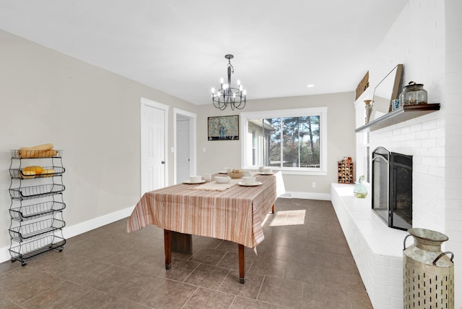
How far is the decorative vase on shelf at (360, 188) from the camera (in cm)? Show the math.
Opposite edges: (361, 175), (361, 198)
Actual span ~ 35.5 cm
Span in the image = 198 - 175 = 23 px
Focal length ~ 230 px
Distance from the camera = focal length * actual span / span in the image = 230 * 35.5 / 23 = 355.0 cm
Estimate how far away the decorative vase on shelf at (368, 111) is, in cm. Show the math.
Opposite edges: (367, 99), (367, 123)
Actual span ~ 32.2 cm
Span in the image = 123 - 99 = 24 px
Distance from the camera = focal length * actual span / span in the image = 230 * 32.2 / 24 = 308.6 cm
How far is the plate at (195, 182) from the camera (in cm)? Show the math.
Opposite edges: (182, 182), (205, 181)
Actual span ~ 26.8 cm
Span in the image = sqrt((205 - 182)**2 + (182 - 181)**2) = 23 px
Distance from the camera = focal length * actual span / span in the image = 230 * 26.8 / 23 = 268.0 cm
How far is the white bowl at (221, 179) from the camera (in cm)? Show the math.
Opposite edges: (214, 179), (230, 180)
Actual span ~ 18.6 cm
Span in the image = sqrt((230 - 214)**2 + (180 - 179)**2) = 16 px
Distance from the camera = focal length * actual span / span in the image = 230 * 18.6 / 16 = 267.4 cm
